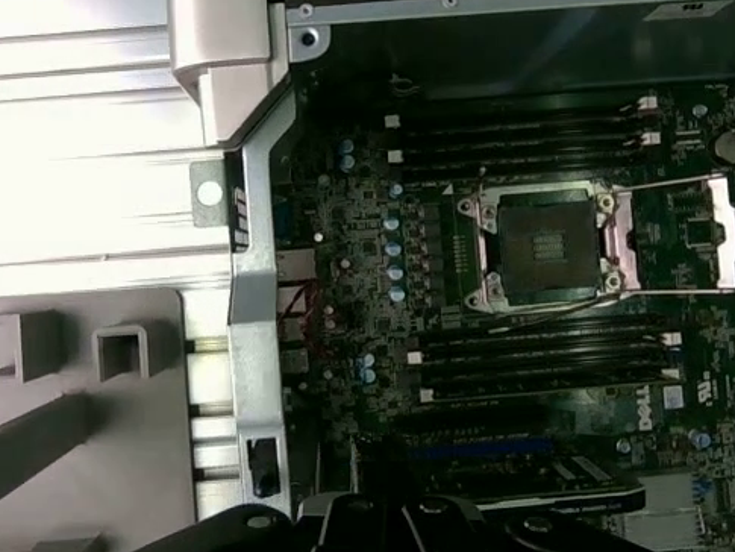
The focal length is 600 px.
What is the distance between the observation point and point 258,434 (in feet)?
0.668

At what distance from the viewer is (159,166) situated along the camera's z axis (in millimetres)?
364

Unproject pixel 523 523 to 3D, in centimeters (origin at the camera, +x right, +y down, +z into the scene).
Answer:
(2.9, 4.6, 11.5)

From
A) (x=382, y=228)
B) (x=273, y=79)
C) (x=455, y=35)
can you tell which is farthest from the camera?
(x=382, y=228)

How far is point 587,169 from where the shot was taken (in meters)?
0.359

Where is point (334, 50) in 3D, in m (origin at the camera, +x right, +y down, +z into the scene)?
(-0.012, -0.081, 0.212)

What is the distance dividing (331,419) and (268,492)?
15.2 centimetres

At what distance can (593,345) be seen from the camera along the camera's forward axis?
359 mm

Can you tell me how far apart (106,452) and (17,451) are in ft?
0.280

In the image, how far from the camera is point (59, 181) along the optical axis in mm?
361

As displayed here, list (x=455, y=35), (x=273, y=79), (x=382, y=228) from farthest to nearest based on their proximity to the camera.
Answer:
1. (x=382, y=228)
2. (x=455, y=35)
3. (x=273, y=79)

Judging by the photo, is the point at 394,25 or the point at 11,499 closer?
the point at 394,25

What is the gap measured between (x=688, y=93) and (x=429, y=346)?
21.8 cm

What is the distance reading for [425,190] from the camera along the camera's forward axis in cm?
35.5

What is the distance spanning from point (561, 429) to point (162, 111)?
0.309m

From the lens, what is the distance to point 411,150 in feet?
1.147

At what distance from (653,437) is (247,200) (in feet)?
0.946

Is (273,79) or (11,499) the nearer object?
(273,79)

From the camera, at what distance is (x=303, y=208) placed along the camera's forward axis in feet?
1.149

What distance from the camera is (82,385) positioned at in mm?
360

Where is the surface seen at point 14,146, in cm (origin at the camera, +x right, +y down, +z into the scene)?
(-22.1, -8.1, 35.9)

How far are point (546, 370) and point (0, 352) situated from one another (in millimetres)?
329

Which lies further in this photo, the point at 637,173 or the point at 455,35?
the point at 637,173
